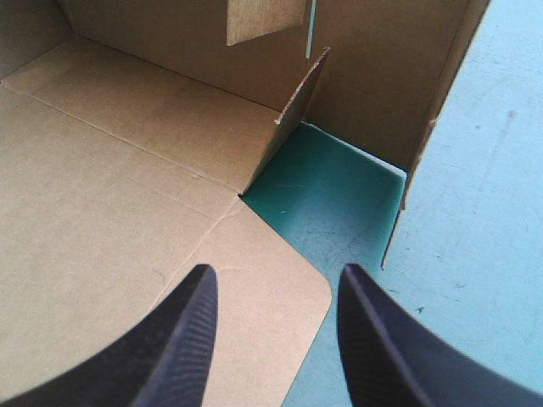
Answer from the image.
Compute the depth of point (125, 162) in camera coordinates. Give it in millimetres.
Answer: 343
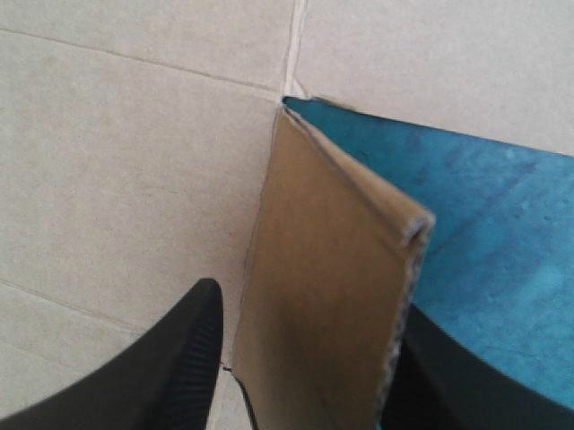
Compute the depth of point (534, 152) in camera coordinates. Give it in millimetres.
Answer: 126
